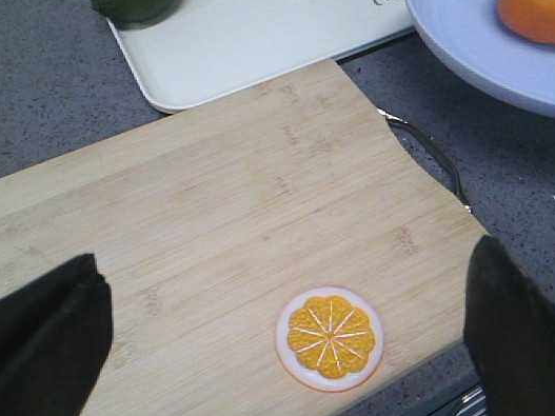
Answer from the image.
Prompt: What's the camera depth reading for pixel column 433, row 74 in cm? Roughly is fine.
Response: 42 centimetres

Prompt: Estimate depth: pixel column 80, row 181. (Unit: cm) Roughly is fine.
Response: 36 centimetres

Prompt: What distance is pixel column 387, row 232 from the camera at in cm? Roughly is fine.
Response: 32 centimetres

Prompt: Along the viewing direction, how far away is pixel column 416, row 223 in cm? Roughly is fine.
Response: 32 centimetres

Prompt: In this picture, how far from the camera is pixel column 270, row 30 in cm? Roughly is fine.
Response: 47 centimetres

Prompt: distance from camera to pixel column 169, row 65 in cm? Roughly is fine.
Response: 44 centimetres

